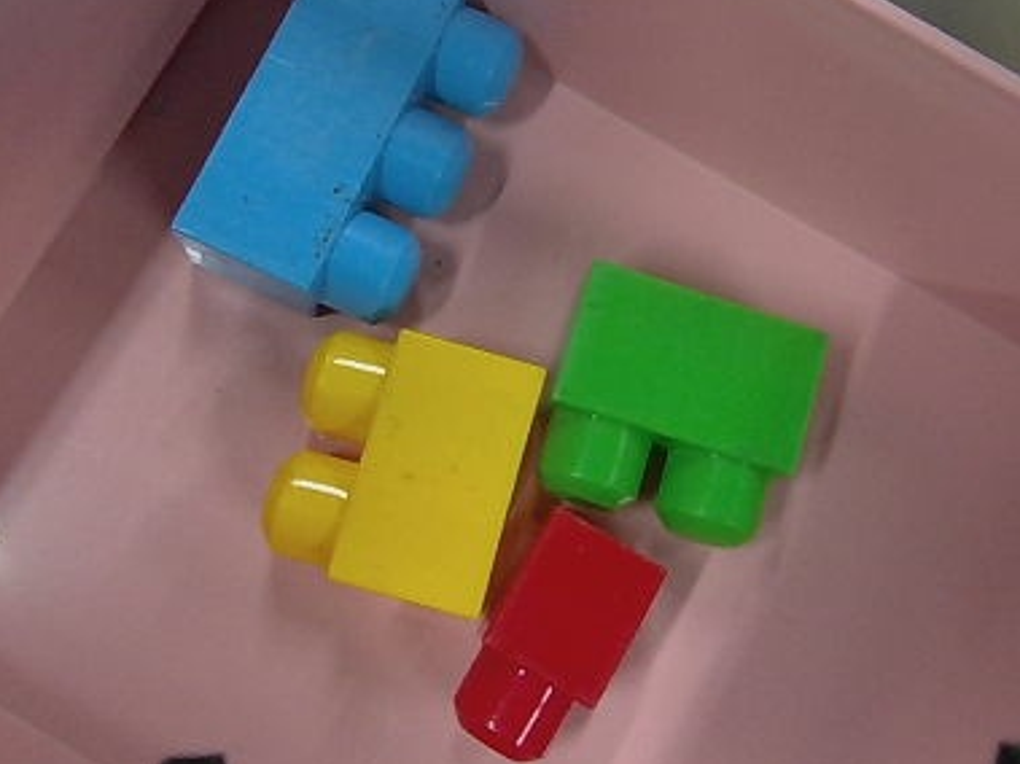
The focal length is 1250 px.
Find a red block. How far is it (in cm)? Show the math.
Position in the image: (555, 638)
Endpoints: (493, 748), (615, 539)
Apparent span = √((615 − 493)² + (748 − 539)²) = 242 px
Actual span ≈ 5.8 cm
Depth = focal length × actual span / apparent span = 1250 × 5.8 / 242 = 30.0 cm
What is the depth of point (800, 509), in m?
0.340
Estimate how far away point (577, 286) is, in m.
0.347
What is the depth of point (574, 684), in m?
0.296
